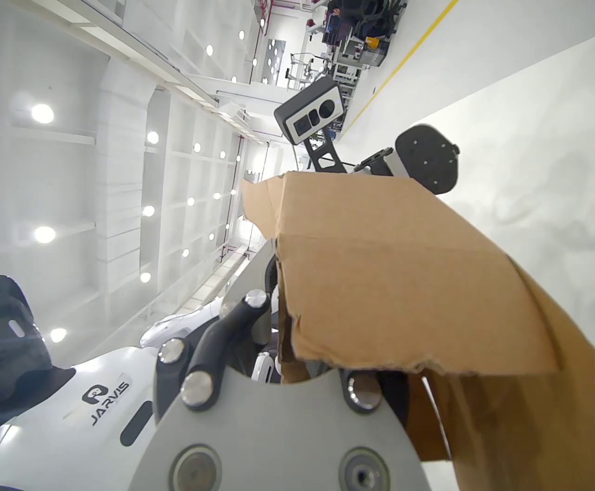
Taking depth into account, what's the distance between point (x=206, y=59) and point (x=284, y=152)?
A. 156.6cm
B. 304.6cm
B
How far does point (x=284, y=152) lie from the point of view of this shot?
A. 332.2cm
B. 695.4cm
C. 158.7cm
B
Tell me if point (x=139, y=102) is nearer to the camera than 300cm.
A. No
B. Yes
A
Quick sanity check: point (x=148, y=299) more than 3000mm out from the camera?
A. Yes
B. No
A
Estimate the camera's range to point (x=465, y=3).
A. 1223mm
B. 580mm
A
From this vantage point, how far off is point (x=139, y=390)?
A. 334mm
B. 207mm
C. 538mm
A
